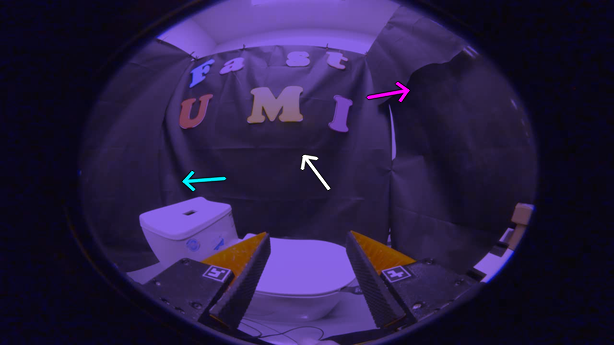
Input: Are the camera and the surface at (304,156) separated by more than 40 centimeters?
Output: yes
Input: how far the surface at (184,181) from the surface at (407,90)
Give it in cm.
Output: 189.3 centimeters
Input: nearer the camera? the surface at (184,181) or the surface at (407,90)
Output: the surface at (407,90)
